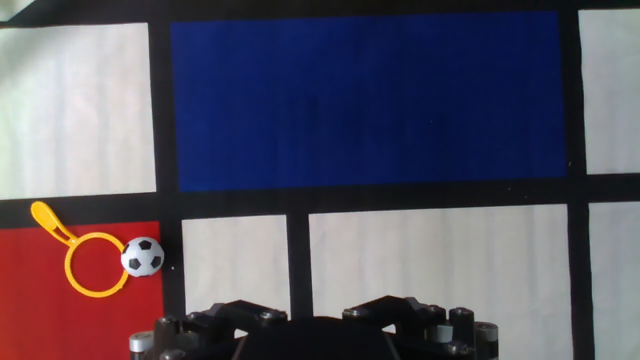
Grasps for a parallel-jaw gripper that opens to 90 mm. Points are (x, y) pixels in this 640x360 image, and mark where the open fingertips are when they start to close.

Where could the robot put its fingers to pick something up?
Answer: [[136, 226], [162, 282]]

